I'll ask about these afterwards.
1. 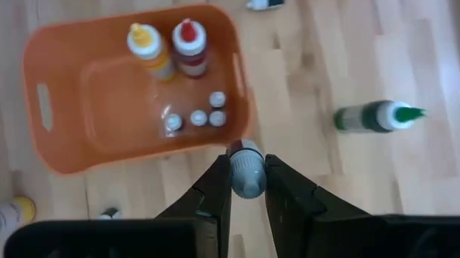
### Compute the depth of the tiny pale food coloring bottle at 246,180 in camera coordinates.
The depth is 0.093 m.

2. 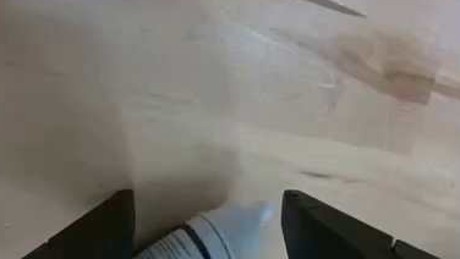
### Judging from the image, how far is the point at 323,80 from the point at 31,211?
Approximately 0.096 m.

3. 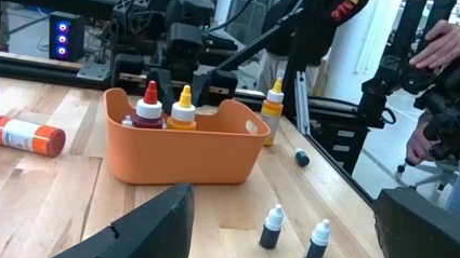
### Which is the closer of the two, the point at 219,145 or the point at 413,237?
The point at 413,237.

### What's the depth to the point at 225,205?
It's roughly 0.438 m from the lens.

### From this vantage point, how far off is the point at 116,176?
0.438 m or so.

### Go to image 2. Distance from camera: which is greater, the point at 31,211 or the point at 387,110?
I'd go with the point at 387,110.

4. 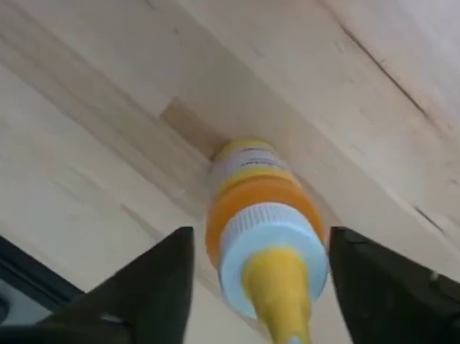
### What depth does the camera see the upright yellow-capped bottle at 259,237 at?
It's roughly 0.089 m from the lens.

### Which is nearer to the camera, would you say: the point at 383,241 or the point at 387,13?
The point at 387,13 is in front.

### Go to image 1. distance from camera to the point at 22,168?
Approximately 0.293 m.

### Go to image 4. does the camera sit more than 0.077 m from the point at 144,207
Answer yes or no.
yes

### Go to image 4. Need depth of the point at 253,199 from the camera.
Looks like 0.103 m.

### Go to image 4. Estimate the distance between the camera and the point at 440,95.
I'd say 0.176 m.

